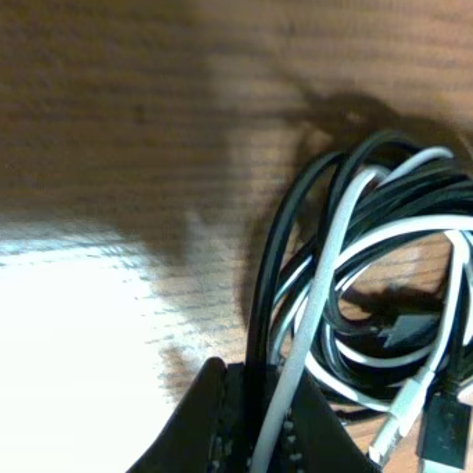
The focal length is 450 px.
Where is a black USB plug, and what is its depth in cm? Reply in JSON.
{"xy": [443, 440], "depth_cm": 15.5}
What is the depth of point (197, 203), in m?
0.111
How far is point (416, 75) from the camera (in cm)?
12.2
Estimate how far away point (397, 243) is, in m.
0.128
